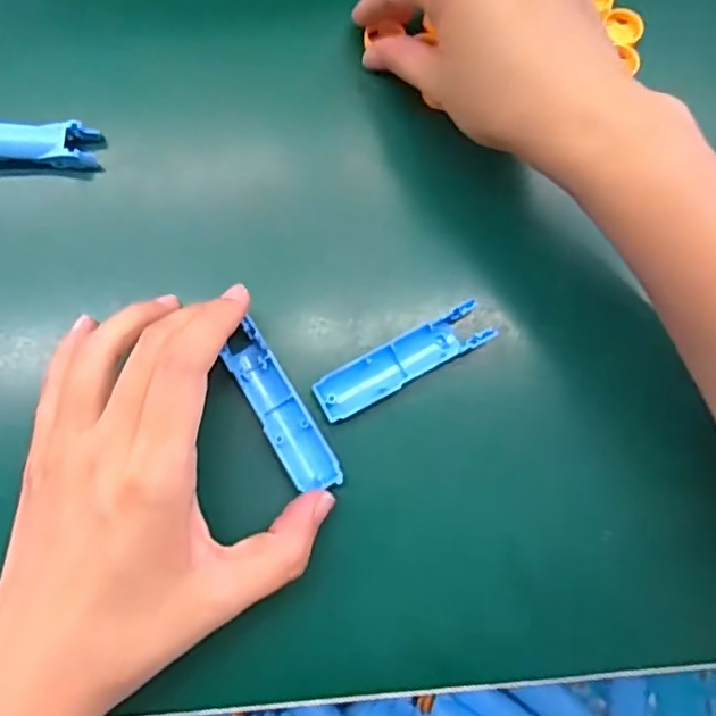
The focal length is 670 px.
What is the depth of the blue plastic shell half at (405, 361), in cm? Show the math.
Edge pixels: (326, 418), (492, 328)
Physical size ≈ 7.8 cm
Size in pixels = √((492 − 326)² + (418 − 328)²) = 189 px
Distance from the camera = focal length × physical size / size in pixels = 670 × 7.8 / 189 = 27.7 cm
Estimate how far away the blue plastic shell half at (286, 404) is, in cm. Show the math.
Edge pixels: (234, 332), (329, 490)
Physical size ≈ 7.4 cm
Size in pixels = √((329 − 234)² + (490 − 332)²) = 184 px
Distance from the camera = focal length × physical size / size in pixels = 670 × 7.4 / 184 = 26.9 cm
